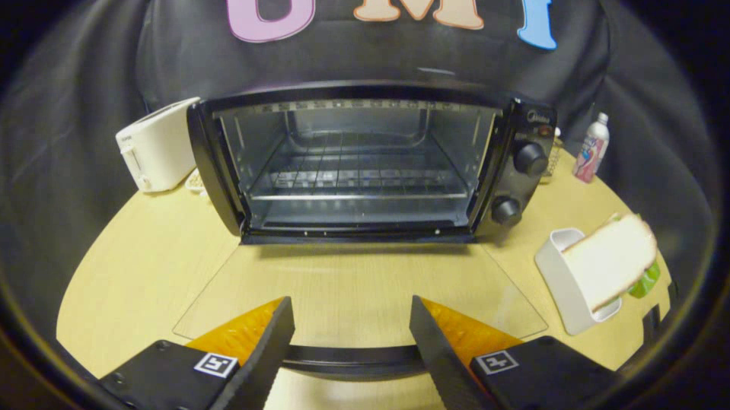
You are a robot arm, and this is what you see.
What's the camera's distance to the white toaster near (157, 145) in cm?
Around 28.8 centimeters.
What's the camera's distance to the toaster oven near (368, 160) in cm?
Around 32.3 centimeters.
What's the camera's distance to the pale worktop near (161, 255) in cm?
Around 22.5 centimeters.
What's the camera's distance to the white holder near (561, 278) in cm?
Around 17.6 centimeters.
What's the camera's distance to the surface at (414, 94) in cm?
Around 14.9 centimeters.
What's the camera's distance to the surface at (539, 261) in cm?
Around 22.3 centimeters.
